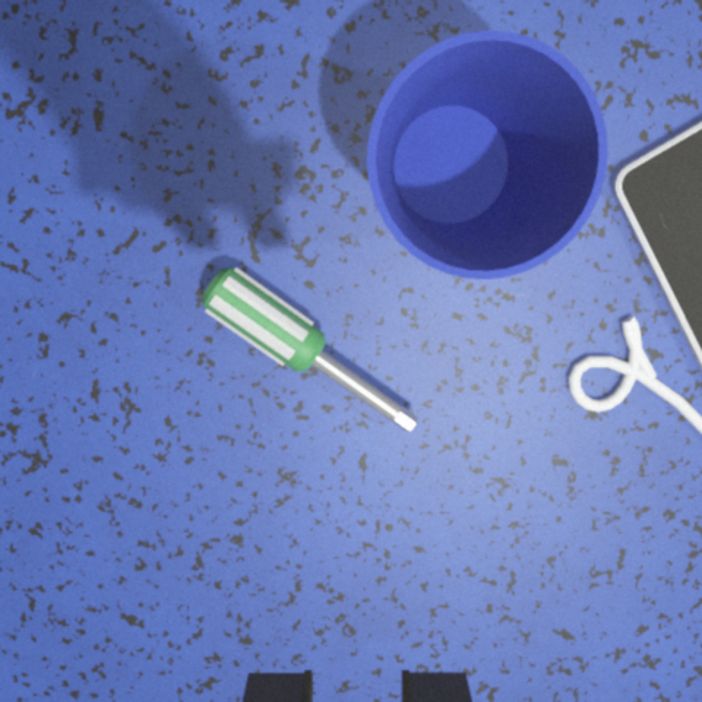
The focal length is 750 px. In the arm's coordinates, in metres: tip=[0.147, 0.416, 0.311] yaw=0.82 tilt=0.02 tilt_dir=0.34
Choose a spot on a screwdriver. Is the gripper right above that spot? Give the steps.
Screwdriver: at (288, 337)
Spot straight below the gripper: (345, 390)
Error right in the image ~ -0.027 m
Error up in the image ~ 0.031 m
Image right, in the arm's axes = (cos(yaw), sin(yaw)) = (cos(0.82), sin(0.82)) = (0.682, 0.731)
Image up, in the arm's axes = (-sin(yaw), cos(yaw)) = (-0.731, 0.682)
Move = error right * image right + error up * image up = -0.027 * (0.682, 0.731) + 0.031 * (-0.731, 0.682) = (-0.041, 0.001) m
Goal = tip + move = (0.147, 0.416) + (-0.041, 0.001) = (0.106, 0.417) m
Distance to move = sqrt((-0.041)**2 + 0.001**2) = 0.041 m
Lined up (within 0.02 m)? 0.041 >= 0.02, so no
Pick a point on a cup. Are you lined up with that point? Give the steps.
Cup: at (487, 155)
Spot straight below the gripper: (345, 390)
Error right in the image ~ 0.065 m
Error up in the image ~ 0.112 m
Image right, in the arm's axes = (cos(yaw), sin(yaw)) = (cos(0.82), sin(0.82)) = (0.682, 0.731)
Image up, in the arm's axes = (-sin(yaw), cos(yaw)) = (-0.731, 0.682)
Move = error right * image right + error up * image up = 0.065 * (0.682, 0.731) + 0.112 * (-0.731, 0.682) = (-0.038, 0.124) m
Goal = tip + move = (0.147, 0.416) + (-0.038, 0.124) = (0.109, 0.540) m
Distance to move = sqrt((-0.038)**2 + 0.124**2) = 0.130 m
Lined up (within 0.02 m)? 0.130 >= 0.02, so no
